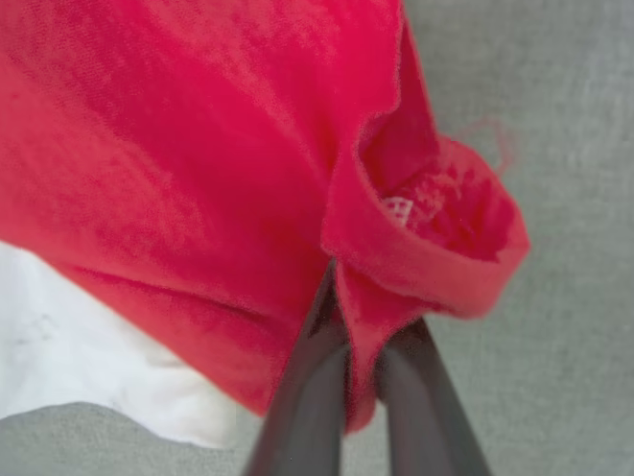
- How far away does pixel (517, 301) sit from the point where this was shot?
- Pixel (517, 301) sits about 12.3 centimetres away.
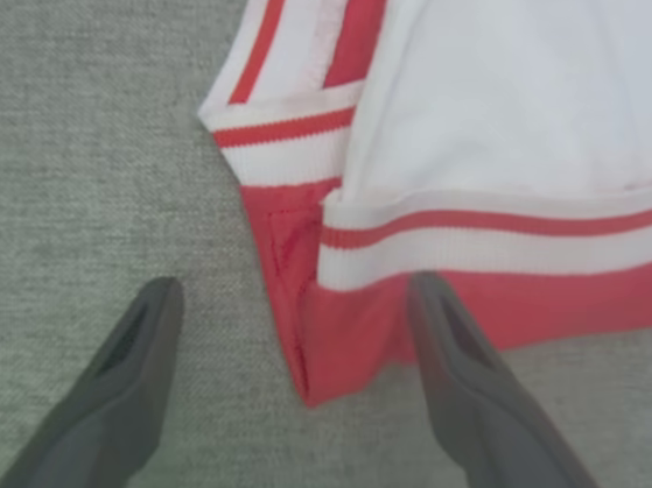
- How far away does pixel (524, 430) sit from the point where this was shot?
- Pixel (524, 430) sits about 7.0 centimetres away.
